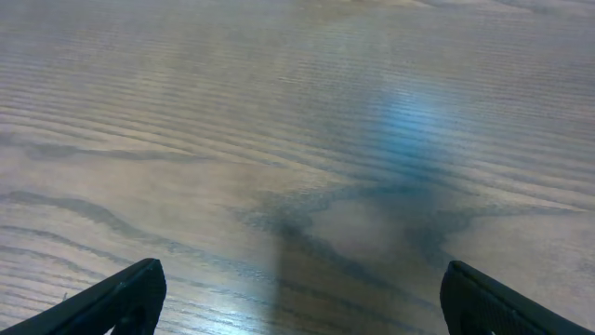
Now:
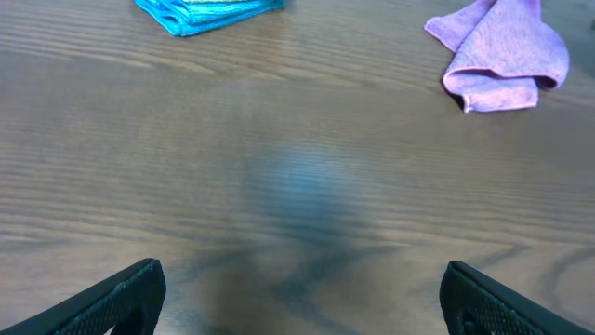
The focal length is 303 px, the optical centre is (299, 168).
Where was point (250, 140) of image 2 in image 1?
[388, 73]
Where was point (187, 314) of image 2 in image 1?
[319, 241]
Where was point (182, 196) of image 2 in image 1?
[316, 127]
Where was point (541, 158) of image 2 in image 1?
out of view
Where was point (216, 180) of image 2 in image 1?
[350, 113]
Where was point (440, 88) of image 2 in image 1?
out of view
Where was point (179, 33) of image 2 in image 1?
out of view
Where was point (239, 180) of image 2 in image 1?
[374, 115]
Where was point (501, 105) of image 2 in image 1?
out of view
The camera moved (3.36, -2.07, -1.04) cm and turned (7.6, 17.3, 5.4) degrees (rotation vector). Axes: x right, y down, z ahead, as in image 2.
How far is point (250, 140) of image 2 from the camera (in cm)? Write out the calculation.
Same point in image 1: (388, 73)
Lens distortion: small
With the camera's turn undone = (388, 73) rotated by (-7.6, -17.3, -5.4) degrees = (286, 115)
Parallax in x = 286 - 250 = 36 px
Pixels from centre = 286 - 299 = -13 px
Depth = (focal length × move right - pixels from centre × move ahead) / parallax = (303 × 3.36 - (-13) × (-1.04)) / 36 = (1018.08 - 13.52) / 36 = 1004.56 / 36 = 27.9 cm
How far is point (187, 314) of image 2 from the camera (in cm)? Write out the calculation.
Same point in image 1: (319, 241)
Lens distortion: small
With the camera's turn undone = (319, 241) rotated by (-7.6, -17.3, -5.4) degrees = (234, 290)
Parallax in x = 234 - 187 = 47 px
Pixels from centre = 234 - 299 = -65 px
Depth = (focal length × move right - pixels from centre × move ahead) / parallax = (303 × 3.36 - (-65) × (-1.04)) / 47 = (1018.08 - 67.6) / 47 = 950.48 / 47 = 20.2 cm
